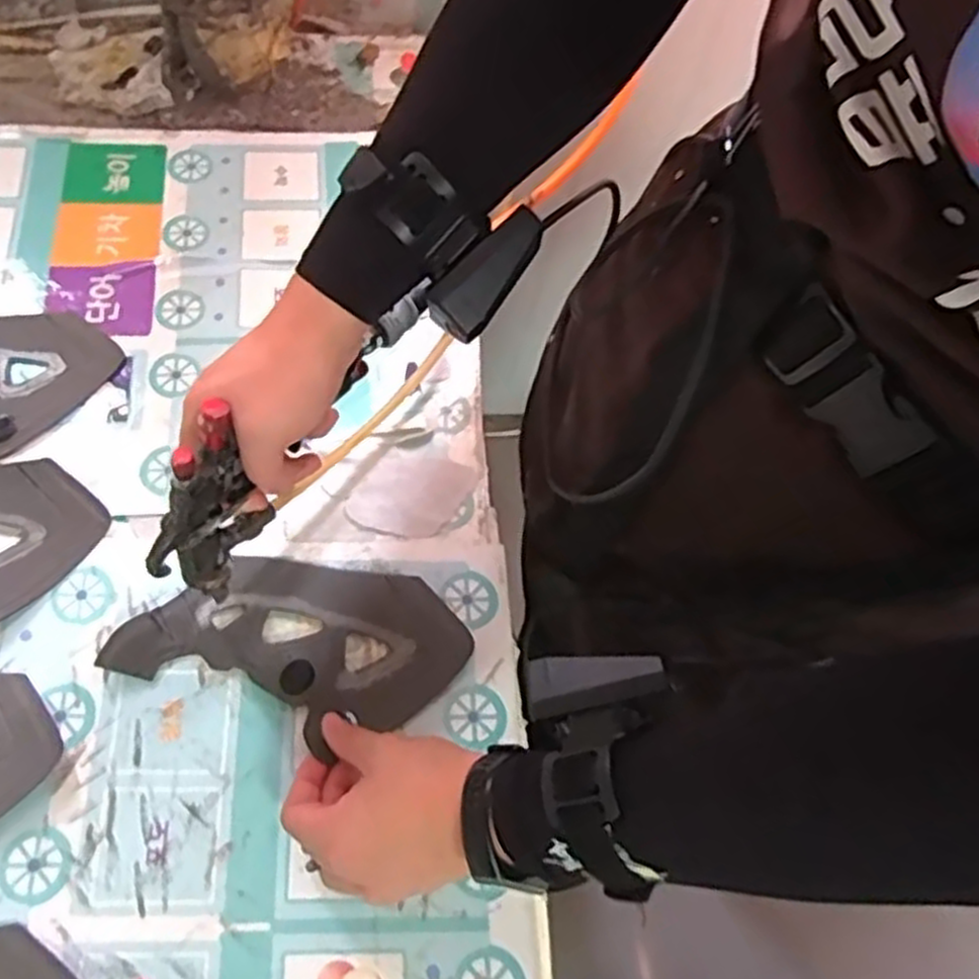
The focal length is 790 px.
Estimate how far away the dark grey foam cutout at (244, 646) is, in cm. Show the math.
Edge pixels: (95, 662), (473, 641)
Actual size ~ 24.9 cm
Size in pixels = sqrt((473 - 95)**2 + (662 - 641)**2) = 379 px
Depth = focal length * actual size / size in pixels = 790 * 24.9 / 379 = 51.9 cm
